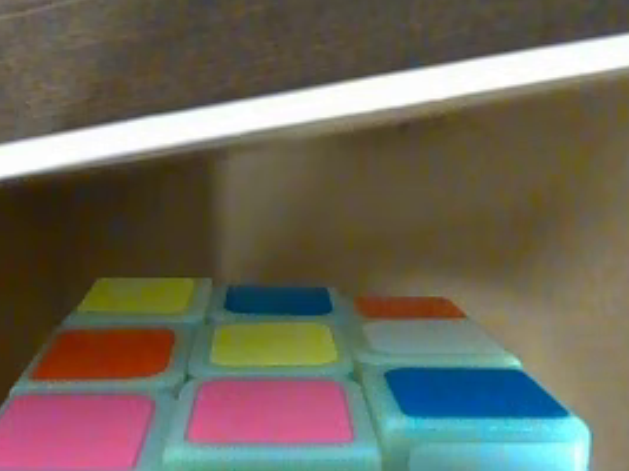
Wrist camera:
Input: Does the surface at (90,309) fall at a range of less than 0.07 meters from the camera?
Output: no
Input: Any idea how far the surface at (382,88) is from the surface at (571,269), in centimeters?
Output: 12.2
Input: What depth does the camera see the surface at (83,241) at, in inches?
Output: 6.7
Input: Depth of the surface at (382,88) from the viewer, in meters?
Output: 0.071
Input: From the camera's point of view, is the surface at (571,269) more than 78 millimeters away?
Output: yes
